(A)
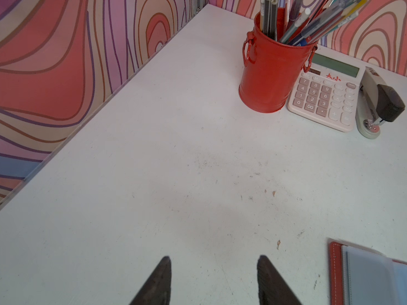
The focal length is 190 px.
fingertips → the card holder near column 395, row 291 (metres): 0.260
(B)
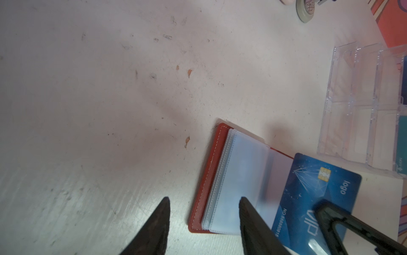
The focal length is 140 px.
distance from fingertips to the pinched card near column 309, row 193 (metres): 0.116
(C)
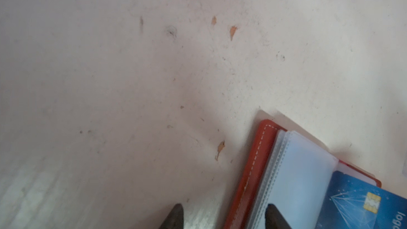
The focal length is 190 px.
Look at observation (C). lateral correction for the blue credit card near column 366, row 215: right
